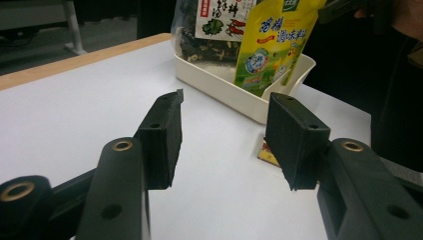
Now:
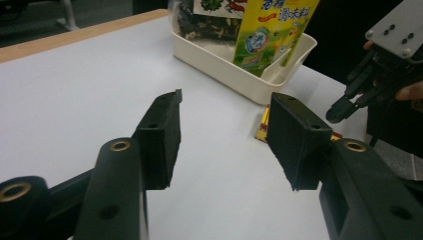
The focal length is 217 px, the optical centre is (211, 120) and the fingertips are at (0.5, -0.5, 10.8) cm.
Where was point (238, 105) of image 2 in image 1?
[241, 125]
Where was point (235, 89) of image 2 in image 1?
[237, 109]
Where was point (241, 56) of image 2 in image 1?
[242, 76]
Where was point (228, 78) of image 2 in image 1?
[230, 98]
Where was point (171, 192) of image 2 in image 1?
[176, 203]
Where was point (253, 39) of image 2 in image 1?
[253, 60]
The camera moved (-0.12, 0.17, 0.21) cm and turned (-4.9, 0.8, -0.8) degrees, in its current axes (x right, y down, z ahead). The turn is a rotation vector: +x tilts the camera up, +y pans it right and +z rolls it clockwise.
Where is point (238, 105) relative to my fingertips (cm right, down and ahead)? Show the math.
Match in image 1: (241, 125)
Lens distortion: small
Corrected for the turn = (241, 125) rotated by (4.9, -0.8, 0.8) degrees = (238, 107)
Parallax in y = 107 - 105 = 2 px, too small to triangulate
Depth ~ 35.8 cm
Right of the camera = (x - centre x) * depth / focal length = (238 - 211) * 35.8 / 217 = 4.5 cm
Down from the camera = (y - centre y) * depth / focal length = (105 - 120) * 35.8 / 217 = -2.5 cm
From the fingertips = (right, down, depth) - fingertips = (4.5, -2.5, 35.8) - (0.5, -0.5, 10.8) = (4.0, -2.0, 25.0) cm
Would the fingertips close on that exact spot? no
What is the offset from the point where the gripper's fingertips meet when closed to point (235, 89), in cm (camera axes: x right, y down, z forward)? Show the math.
Match in image 1: (237, 109)
Lens distortion: small
Corrected for the turn = (237, 109) rotated by (4.9, -0.8, 0.8) degrees = (234, 91)
Parallax in y = 91 - 89 = 2 px, too small to triangulate
Depth ~ 37.0 cm
Right of the camera = (x - centre x) * depth / focal length = (235 - 211) * 37.0 / 217 = 4.1 cm
Down from the camera = (y - centre y) * depth / focal length = (89 - 120) * 37.0 / 217 = -5.3 cm
From the fingertips = (right, down, depth) - fingertips = (4.1, -5.3, 37.0) - (0.5, -0.5, 10.8) = (3.6, -4.8, 26.2) cm
Would the fingertips close on that exact spot? no
